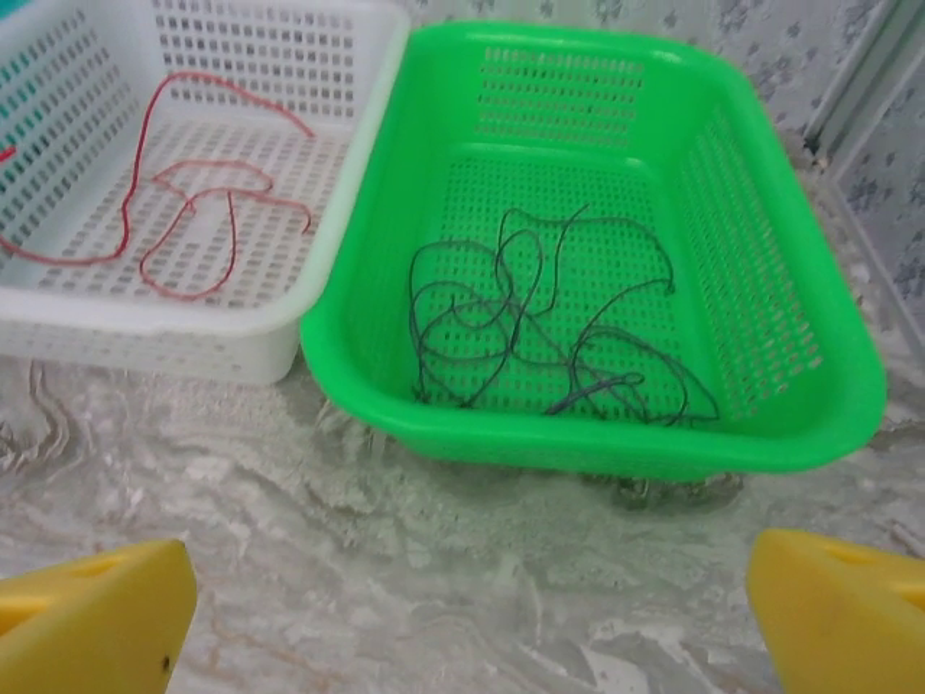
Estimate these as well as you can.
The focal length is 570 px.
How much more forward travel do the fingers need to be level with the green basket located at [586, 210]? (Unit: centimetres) 38.8 centimetres
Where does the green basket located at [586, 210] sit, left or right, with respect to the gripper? right
